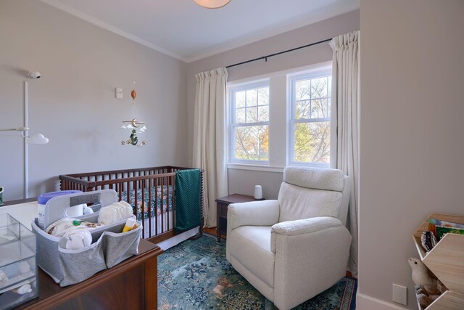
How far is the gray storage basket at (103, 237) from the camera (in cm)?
64.9
